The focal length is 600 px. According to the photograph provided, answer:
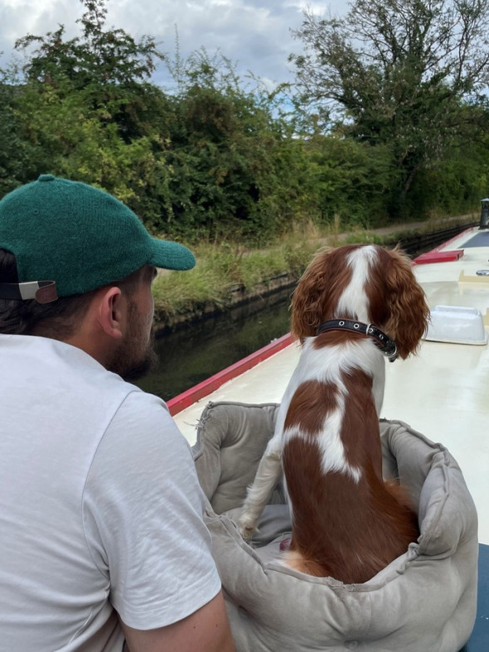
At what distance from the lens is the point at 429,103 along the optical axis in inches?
868

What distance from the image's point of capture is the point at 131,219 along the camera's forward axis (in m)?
1.16

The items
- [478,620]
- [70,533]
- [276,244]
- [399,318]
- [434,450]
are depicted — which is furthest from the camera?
[276,244]

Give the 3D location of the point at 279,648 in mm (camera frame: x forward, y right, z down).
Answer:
(1286, 74, 686)

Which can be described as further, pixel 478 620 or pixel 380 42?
pixel 380 42

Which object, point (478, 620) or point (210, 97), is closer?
point (478, 620)

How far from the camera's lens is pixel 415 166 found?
23838 mm

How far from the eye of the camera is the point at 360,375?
1.95m

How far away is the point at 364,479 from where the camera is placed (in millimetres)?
1617

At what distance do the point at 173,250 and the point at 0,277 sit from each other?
1.28 ft

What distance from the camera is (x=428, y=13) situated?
70.8 feet

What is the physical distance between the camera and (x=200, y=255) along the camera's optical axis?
11.6 metres

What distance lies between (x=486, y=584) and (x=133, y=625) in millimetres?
1162

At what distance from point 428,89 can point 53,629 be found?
948 inches

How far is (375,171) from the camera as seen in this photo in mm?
22098

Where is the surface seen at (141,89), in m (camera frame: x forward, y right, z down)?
(13.19, -2.27, -5.18)

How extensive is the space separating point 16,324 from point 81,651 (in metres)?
0.57

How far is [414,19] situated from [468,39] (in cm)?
207

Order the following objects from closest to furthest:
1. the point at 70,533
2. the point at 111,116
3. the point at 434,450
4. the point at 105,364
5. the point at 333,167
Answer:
1. the point at 70,533
2. the point at 105,364
3. the point at 434,450
4. the point at 111,116
5. the point at 333,167

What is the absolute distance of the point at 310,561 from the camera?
1.55m

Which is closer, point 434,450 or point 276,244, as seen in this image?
point 434,450

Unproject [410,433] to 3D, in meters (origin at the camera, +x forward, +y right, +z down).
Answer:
(2.05, 0.56, 0.36)

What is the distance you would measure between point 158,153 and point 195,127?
194 cm
